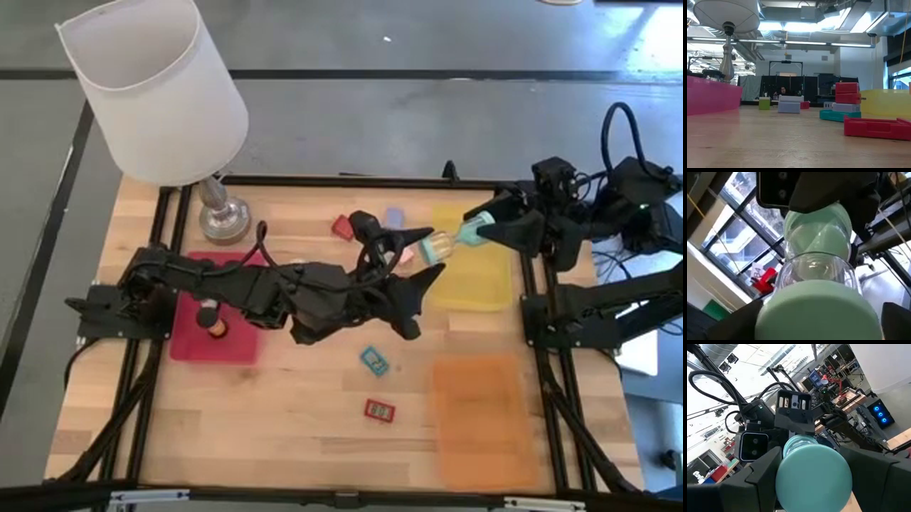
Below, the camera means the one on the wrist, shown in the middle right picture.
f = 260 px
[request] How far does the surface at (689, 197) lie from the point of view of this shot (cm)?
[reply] Maybe 390.4 cm.
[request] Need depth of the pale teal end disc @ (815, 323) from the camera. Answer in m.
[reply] 0.085 m, roughly.
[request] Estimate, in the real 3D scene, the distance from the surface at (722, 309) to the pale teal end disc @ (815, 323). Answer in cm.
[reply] Estimated: 527.7 cm.
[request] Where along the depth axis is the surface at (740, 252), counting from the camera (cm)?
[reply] The camera is 469.2 cm from the surface at (740, 252).
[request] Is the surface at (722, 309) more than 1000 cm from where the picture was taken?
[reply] nope
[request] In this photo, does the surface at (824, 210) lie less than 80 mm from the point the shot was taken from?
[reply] nope
